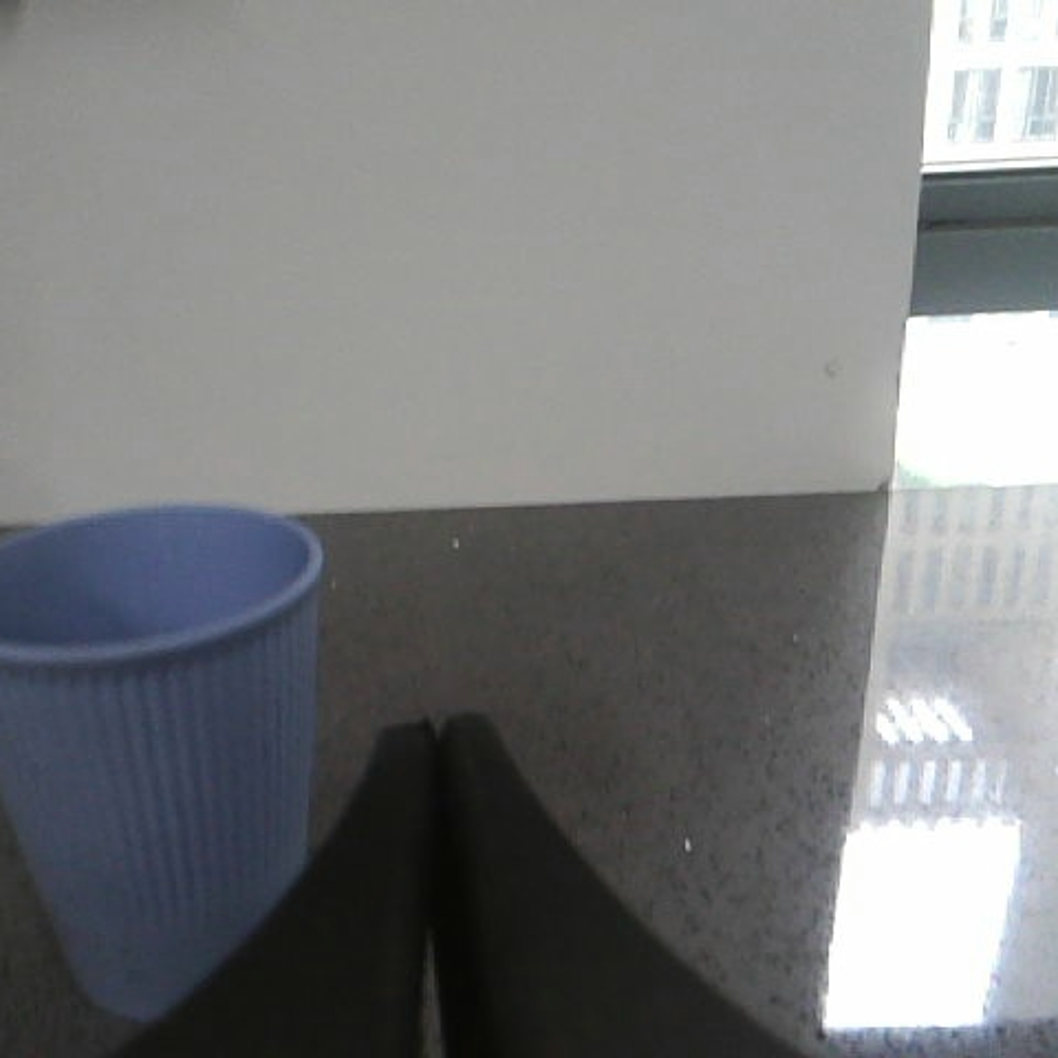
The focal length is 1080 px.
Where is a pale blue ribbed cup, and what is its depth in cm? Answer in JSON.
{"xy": [135, 649], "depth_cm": 20.3}
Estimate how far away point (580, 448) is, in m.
0.565
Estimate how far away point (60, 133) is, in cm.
50.5
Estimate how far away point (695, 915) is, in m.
0.285
